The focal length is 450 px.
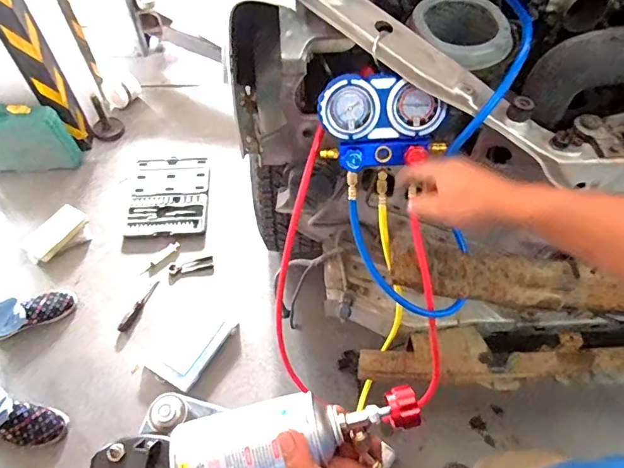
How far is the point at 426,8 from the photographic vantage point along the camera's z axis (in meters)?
0.792

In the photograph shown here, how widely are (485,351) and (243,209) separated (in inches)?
41.19

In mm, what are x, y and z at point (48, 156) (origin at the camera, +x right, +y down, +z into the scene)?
(-1072, -315, 1819)

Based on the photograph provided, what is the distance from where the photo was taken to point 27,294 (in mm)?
1546

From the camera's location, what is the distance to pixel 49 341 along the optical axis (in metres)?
1.434

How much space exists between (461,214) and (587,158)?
0.235 meters

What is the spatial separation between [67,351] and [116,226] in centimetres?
49.6

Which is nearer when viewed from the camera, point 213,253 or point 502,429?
point 502,429

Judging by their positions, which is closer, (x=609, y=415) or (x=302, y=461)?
(x=302, y=461)

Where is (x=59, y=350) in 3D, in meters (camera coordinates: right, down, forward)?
(-0.807, 0.373, 1.432)

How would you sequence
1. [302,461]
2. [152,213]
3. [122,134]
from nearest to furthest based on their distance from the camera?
1. [302,461]
2. [152,213]
3. [122,134]

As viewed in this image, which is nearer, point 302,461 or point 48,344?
point 302,461

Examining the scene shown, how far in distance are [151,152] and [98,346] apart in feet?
2.735

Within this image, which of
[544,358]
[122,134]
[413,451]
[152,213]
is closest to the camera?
[544,358]

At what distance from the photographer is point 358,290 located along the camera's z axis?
966mm

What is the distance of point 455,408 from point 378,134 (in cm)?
102.6

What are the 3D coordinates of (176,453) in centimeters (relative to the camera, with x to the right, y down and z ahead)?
(-11.0, 17.8, 36.4)

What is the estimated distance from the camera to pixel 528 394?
140.1 cm

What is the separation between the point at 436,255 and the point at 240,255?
1007 millimetres

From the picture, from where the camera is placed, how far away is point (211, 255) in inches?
63.97

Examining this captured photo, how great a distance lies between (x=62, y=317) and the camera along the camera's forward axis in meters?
1.483

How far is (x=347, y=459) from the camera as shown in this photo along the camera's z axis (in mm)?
401

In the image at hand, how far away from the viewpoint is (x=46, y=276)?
1.611 m
